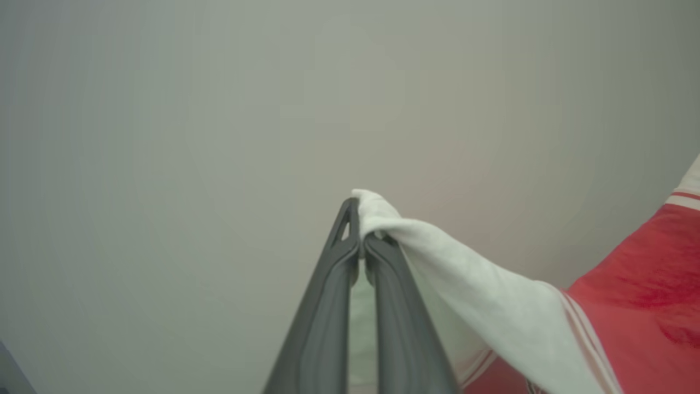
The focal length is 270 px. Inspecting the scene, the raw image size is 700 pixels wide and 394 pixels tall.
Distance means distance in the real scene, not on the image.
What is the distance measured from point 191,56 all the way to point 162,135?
0.281ft

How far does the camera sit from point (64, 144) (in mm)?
256

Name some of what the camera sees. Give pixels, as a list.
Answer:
- seemingly taut red garment (629, 306)

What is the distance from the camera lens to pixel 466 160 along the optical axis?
331 millimetres

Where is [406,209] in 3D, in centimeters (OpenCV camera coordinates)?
(7.1, 2.6, 33.0)

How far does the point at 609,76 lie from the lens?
375 mm

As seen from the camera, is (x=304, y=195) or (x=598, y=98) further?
(x=598, y=98)

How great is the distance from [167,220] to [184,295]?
0.091m

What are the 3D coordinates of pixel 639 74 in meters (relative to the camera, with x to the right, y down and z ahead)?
(0.442, -0.174, 0.380)

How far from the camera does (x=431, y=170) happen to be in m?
0.325

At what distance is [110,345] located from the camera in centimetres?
29.6

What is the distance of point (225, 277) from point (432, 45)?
0.356m

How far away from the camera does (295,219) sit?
307 millimetres

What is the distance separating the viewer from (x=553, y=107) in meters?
0.341

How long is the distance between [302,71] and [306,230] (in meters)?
0.176

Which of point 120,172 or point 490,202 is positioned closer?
point 120,172

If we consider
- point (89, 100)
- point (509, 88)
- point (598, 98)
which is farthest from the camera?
point (598, 98)

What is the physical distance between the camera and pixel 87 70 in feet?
0.818
